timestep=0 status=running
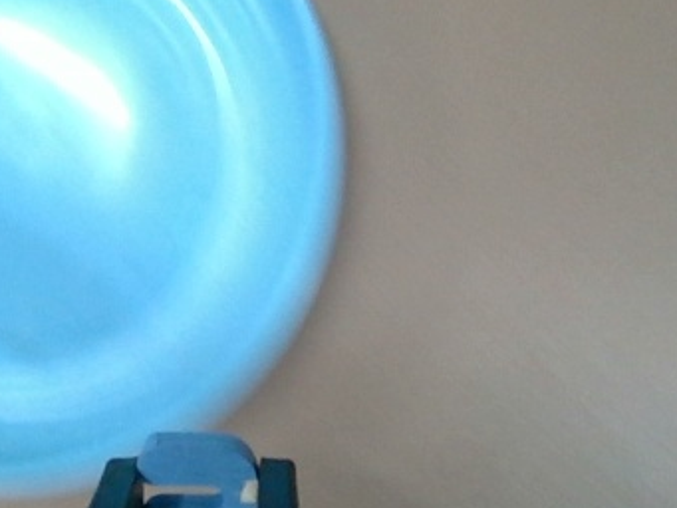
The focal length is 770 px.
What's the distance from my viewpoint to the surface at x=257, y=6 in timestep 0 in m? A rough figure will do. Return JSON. {"answer_m": 0.22}
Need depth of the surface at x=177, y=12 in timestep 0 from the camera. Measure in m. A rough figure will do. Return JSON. {"answer_m": 0.23}
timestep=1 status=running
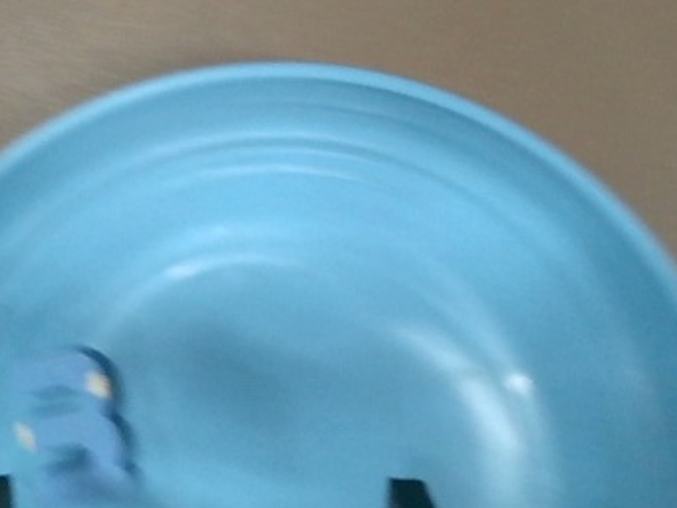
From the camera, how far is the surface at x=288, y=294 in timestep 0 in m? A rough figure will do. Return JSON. {"answer_m": 0.21}
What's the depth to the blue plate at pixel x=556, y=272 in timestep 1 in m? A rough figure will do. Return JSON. {"answer_m": 0.18}
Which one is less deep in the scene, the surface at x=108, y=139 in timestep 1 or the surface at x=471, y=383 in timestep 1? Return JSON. {"answer": "surface at x=108, y=139 in timestep 1"}
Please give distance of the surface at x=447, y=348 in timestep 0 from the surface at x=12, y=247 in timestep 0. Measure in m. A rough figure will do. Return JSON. {"answer_m": 0.14}
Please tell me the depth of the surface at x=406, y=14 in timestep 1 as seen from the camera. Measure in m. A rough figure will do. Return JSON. {"answer_m": 0.19}
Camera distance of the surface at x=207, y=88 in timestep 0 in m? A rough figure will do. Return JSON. {"answer_m": 0.23}
